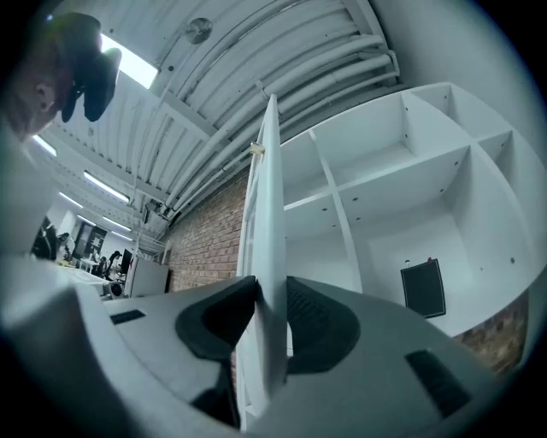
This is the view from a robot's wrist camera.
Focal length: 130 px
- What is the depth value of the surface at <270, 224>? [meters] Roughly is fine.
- roughly 0.11 meters
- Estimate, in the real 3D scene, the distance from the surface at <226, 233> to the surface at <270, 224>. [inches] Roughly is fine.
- roughly 40 inches
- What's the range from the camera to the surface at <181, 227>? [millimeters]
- roughly 2097 millimeters
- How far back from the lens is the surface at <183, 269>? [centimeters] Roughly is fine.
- roughly 137 centimeters
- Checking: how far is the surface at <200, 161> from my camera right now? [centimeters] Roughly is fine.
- roughly 123 centimeters
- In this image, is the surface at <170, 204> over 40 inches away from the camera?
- yes
